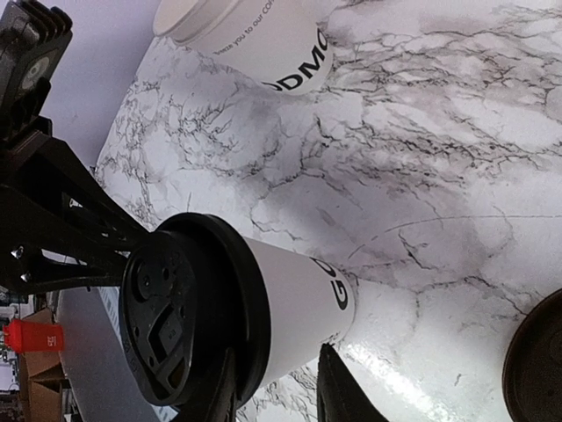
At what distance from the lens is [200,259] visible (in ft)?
0.331

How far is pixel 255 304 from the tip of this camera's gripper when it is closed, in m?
0.022

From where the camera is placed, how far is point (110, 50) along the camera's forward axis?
527mm

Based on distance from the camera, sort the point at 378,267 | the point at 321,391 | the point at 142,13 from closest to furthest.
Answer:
the point at 321,391, the point at 378,267, the point at 142,13

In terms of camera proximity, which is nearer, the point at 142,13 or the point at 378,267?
the point at 378,267

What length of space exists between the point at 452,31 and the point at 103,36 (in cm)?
64.2

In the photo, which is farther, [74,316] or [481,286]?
[74,316]

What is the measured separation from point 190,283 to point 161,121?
0.377m

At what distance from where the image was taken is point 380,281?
0.174m

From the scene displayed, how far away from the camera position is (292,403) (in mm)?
191

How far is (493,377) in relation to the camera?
0.116m

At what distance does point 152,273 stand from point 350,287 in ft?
0.399

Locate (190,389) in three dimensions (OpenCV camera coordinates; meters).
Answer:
(-0.028, 0.061, 0.088)

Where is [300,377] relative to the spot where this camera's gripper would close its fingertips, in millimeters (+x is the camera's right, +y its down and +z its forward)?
(18, 69, 99)

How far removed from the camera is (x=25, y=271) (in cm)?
11.8

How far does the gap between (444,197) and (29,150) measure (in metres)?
0.230

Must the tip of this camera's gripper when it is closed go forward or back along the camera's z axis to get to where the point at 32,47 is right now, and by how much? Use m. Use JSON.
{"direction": "back", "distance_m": 0.026}

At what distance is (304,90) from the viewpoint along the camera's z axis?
0.235 m

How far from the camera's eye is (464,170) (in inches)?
6.02

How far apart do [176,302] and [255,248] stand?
38 mm

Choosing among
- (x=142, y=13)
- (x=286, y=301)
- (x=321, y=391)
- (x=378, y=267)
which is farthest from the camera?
(x=142, y=13)

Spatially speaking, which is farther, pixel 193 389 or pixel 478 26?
pixel 478 26

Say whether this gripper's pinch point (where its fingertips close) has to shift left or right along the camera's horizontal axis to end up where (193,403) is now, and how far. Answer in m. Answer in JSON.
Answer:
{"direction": "left", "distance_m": 0.021}

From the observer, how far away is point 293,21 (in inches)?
7.07

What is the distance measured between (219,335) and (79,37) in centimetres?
67.6

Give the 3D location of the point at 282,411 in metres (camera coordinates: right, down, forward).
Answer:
(0.006, 0.154, 0.195)

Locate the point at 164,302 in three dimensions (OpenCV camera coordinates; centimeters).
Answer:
(-4.0, 3.5, 10.4)
